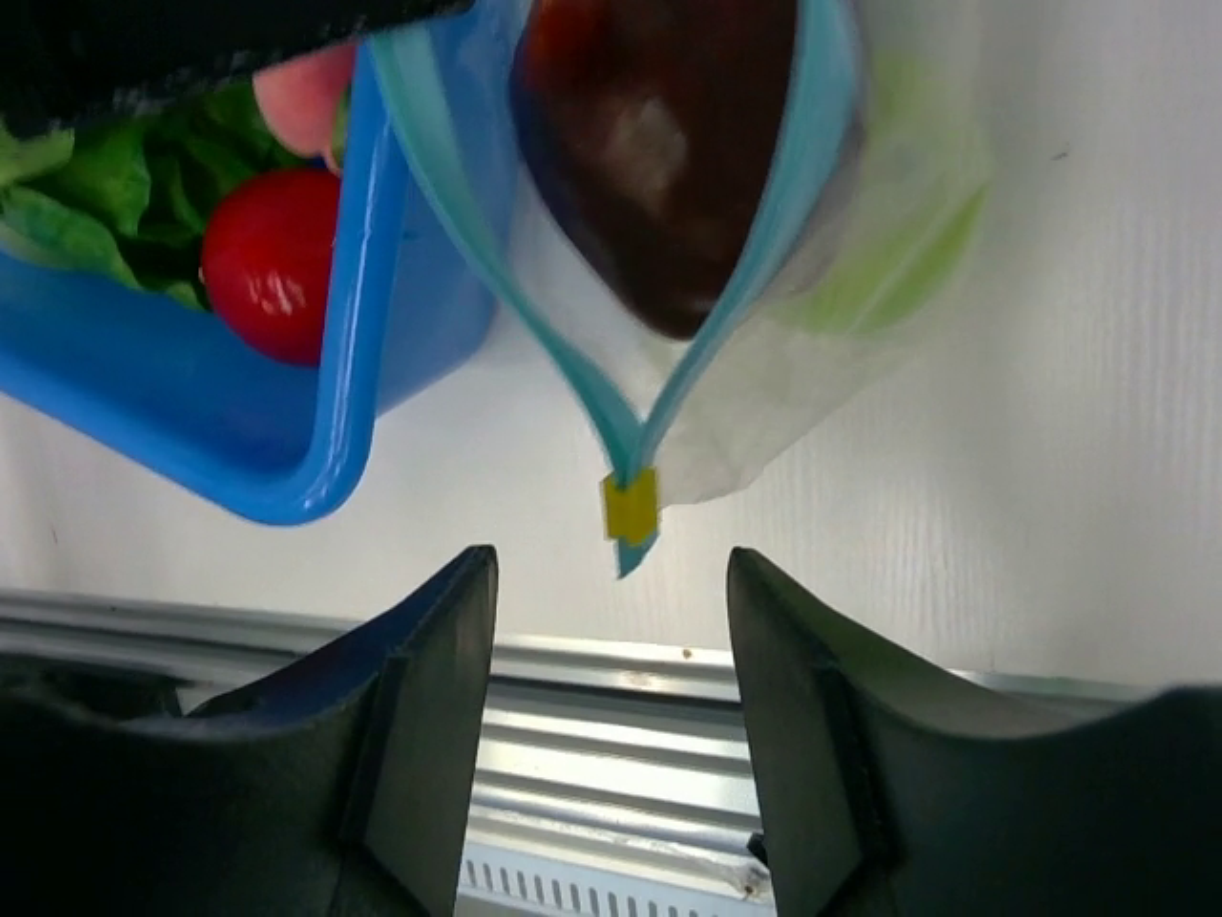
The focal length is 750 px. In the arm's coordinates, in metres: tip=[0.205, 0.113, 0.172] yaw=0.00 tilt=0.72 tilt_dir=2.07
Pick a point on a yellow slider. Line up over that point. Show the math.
Yellow slider: pixel (631, 503)
Spot straight below the gripper: (628, 547)
Offset right in the image ≈ 0.000 m
Offset up in the image ≈ 0.010 m
Image right, in the arm's axes = (cos(yaw), sin(yaw)) = (cos(0.00), sin(0.00)) = (1.000, 0.000)
Image up, in the arm's axes = (-sin(yaw), cos(yaw)) = (0.000, 1.000)
Move = offset right × image right + offset up × image up = 0.000 × (1.000, 0.000) + 0.010 × (0.000, 1.000) = (0.000, 0.010) m
New position = tip + move = (0.205, 0.113) + (0.000, 0.010) = (0.205, 0.123) m
Length of the move = √(0.000² + 0.010²) = 0.010 m
Lined up before moving (within 0.02 m)? 0.010 < 0.02, so yes
